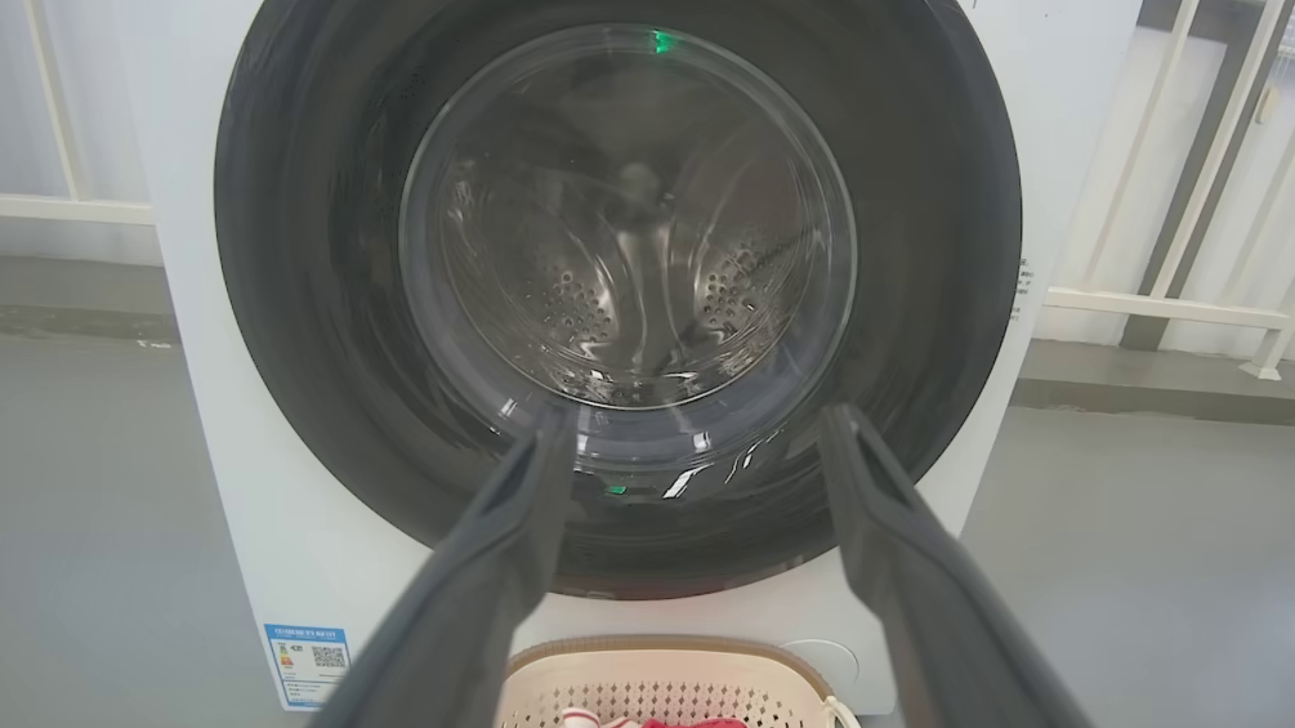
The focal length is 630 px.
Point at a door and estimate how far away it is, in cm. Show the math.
Location: (929, 206)
Endpoints: (218, 235), (1019, 235)
Size in pixels = 1019 - 218 = 801 px
Real size: about 47.1 cm
Distance = focal length * real size / size in pixels = 630 * 47.1 / 801 = 37.0 cm
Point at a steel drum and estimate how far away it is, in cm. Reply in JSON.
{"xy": [633, 245], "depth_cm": 44.6}
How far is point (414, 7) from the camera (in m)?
0.325
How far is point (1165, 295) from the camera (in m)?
1.512
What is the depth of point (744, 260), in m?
0.445
